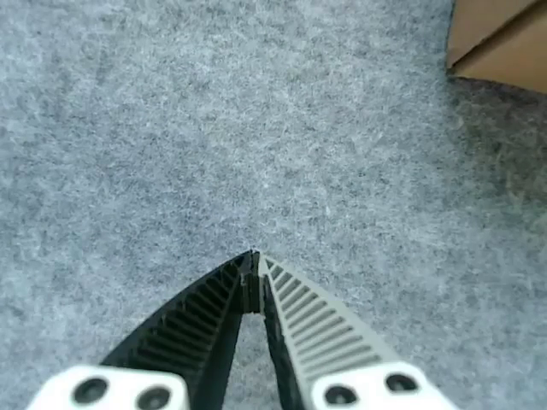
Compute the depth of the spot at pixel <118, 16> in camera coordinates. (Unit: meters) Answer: 0.133 m
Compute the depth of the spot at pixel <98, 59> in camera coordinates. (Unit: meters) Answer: 0.133 m
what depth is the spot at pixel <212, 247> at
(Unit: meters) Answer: 0.135 m
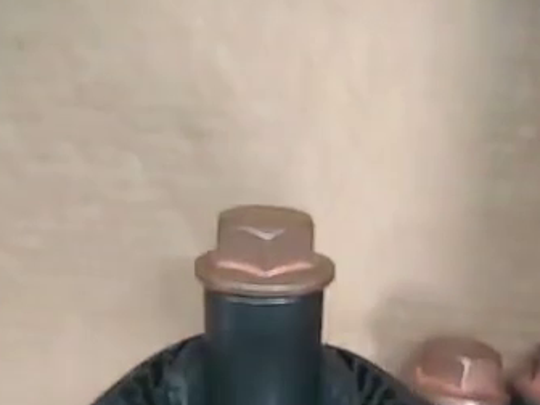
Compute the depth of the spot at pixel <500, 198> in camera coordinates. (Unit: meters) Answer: 0.140 m
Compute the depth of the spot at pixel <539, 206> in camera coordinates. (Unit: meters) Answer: 0.139 m
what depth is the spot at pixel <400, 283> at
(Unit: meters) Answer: 0.145 m
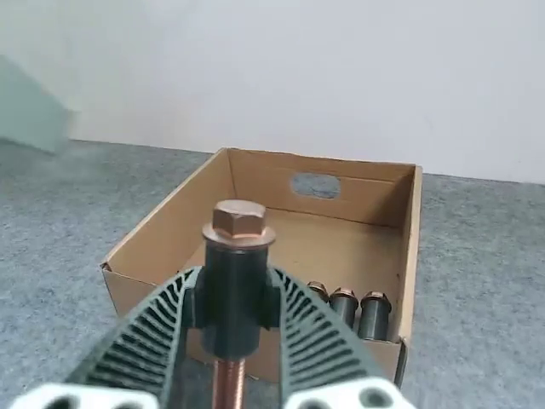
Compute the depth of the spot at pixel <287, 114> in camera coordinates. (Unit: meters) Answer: 0.468 m
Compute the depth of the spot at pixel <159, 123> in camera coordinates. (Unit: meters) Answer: 0.538 m
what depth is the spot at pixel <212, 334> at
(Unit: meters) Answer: 0.118 m
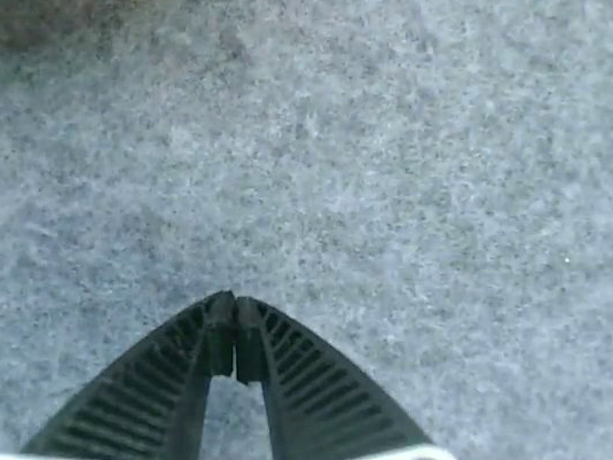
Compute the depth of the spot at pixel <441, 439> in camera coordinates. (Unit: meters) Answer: 0.132 m
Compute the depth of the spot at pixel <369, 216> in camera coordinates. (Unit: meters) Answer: 0.140 m
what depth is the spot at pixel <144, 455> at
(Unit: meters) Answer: 0.080 m
